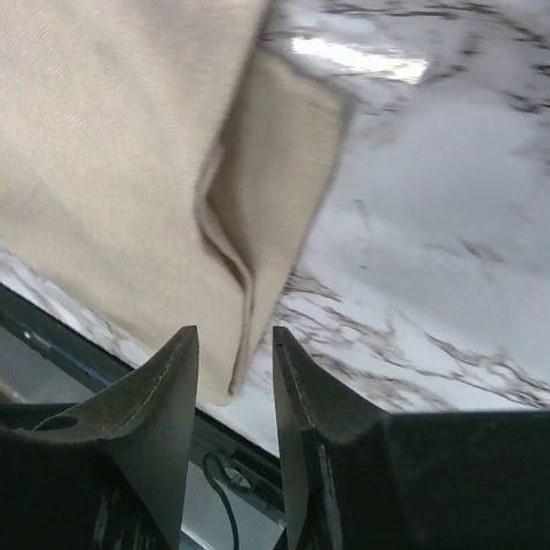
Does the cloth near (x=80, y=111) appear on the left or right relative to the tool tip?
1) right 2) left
2) left
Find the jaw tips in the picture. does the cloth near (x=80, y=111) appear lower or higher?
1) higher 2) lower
1) higher
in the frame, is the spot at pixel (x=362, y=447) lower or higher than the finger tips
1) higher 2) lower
2) lower
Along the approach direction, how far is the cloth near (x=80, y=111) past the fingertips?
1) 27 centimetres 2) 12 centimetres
2) 12 centimetres
